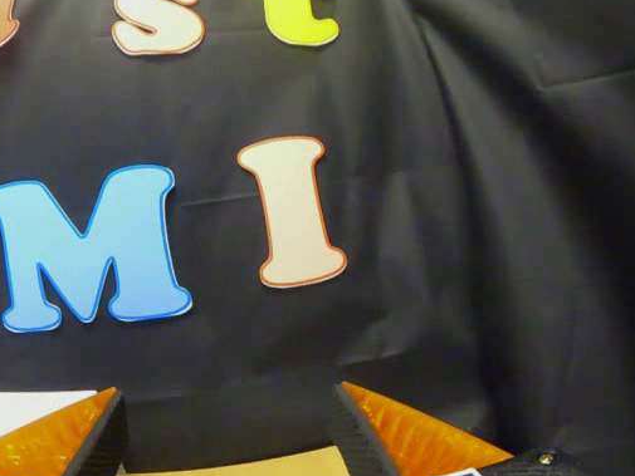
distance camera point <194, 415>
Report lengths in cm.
66.6 centimeters
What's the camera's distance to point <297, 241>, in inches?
29.8 inches
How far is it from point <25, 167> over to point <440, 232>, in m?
0.818 meters
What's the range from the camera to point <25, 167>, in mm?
560 millimeters
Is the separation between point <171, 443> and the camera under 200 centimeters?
yep
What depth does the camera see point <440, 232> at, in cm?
82.2 centimeters
